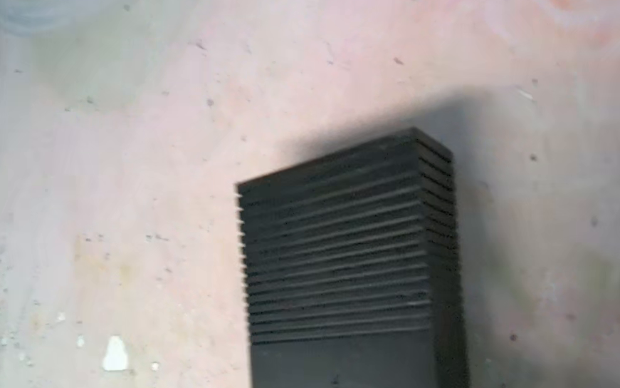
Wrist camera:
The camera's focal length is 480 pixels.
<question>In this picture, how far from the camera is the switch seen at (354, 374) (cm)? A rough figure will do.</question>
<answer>about 13cm</answer>
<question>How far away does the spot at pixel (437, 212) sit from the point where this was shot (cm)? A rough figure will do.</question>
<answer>about 13cm</answer>
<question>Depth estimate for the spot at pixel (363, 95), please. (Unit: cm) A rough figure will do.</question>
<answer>about 18cm</answer>
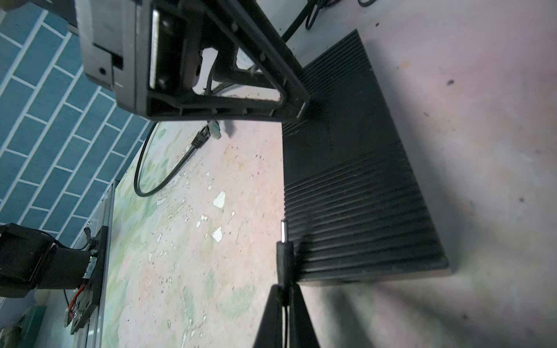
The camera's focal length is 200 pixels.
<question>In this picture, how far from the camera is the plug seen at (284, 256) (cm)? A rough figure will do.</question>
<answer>about 9cm</answer>
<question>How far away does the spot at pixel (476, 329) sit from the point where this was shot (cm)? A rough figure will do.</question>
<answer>about 7cm</answer>
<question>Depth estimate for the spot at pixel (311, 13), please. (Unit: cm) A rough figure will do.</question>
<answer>about 21cm</answer>
